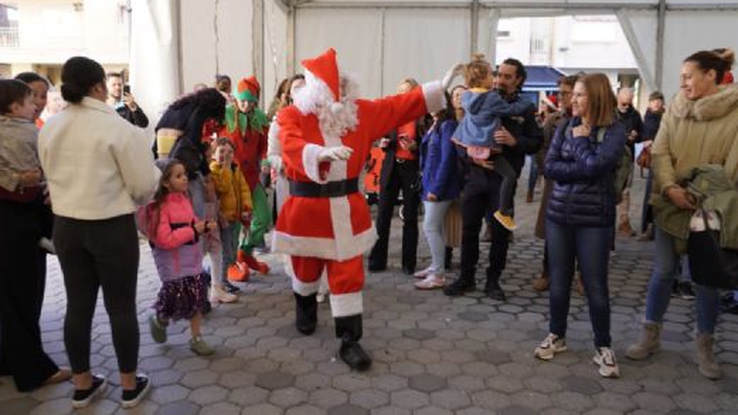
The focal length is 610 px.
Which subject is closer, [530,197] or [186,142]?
[186,142]

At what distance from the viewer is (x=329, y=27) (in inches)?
440

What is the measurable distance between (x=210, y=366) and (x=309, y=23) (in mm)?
8776

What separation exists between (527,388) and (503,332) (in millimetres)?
805

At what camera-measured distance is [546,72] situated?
23.1 m

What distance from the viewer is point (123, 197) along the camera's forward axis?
275cm

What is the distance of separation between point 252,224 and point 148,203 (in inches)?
81.8

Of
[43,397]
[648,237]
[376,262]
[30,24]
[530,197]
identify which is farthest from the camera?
[30,24]

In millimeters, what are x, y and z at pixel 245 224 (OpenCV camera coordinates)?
(-914, 125, 4532)

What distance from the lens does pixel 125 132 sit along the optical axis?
2.66 meters

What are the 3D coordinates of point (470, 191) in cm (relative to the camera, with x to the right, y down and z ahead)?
(75, -12, 455)

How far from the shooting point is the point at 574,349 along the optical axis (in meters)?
3.75

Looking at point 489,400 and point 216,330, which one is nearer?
point 489,400

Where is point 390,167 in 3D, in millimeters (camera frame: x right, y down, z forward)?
(179, -338, 5222)

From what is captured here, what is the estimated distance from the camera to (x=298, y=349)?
3.72 metres

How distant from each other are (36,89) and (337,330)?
2.16m

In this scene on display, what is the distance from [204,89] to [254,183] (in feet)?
4.03

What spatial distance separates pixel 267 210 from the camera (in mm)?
5296

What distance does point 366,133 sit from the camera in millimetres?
3521

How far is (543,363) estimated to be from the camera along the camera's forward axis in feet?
11.7

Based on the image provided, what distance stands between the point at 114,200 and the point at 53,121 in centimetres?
43

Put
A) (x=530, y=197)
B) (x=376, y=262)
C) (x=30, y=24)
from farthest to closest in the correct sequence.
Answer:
(x=30, y=24) → (x=530, y=197) → (x=376, y=262)
